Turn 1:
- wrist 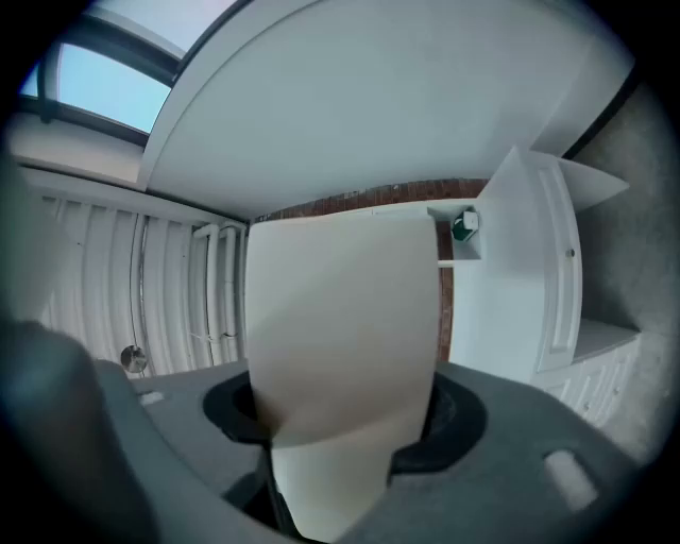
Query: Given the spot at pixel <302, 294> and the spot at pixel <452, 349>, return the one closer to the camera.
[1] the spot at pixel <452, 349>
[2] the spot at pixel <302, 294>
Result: [2]
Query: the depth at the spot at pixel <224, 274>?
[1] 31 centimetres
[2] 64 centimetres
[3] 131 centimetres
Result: [3]
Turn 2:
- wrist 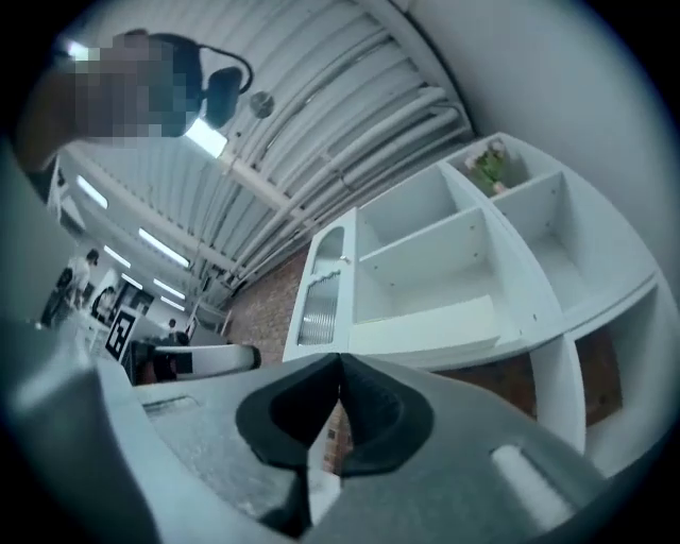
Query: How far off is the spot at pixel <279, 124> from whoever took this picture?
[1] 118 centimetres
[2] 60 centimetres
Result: [1]
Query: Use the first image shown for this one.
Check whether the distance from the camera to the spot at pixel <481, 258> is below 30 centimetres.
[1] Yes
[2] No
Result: [2]
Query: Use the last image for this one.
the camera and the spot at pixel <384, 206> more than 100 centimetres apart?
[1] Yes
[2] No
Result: [2]
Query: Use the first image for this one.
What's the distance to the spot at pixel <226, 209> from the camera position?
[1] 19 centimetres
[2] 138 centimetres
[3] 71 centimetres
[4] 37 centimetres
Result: [2]
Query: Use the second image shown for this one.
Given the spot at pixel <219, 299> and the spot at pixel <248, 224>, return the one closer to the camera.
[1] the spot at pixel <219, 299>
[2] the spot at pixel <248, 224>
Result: [2]
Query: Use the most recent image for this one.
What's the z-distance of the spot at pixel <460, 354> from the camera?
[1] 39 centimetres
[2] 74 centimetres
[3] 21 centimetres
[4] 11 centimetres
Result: [3]
